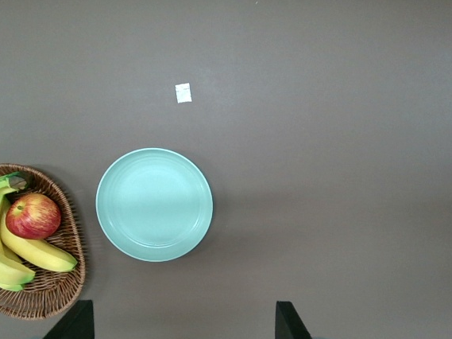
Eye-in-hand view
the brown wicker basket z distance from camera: 557 mm
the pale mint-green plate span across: 198 mm
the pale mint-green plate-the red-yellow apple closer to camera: the red-yellow apple
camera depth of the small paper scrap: 518 mm
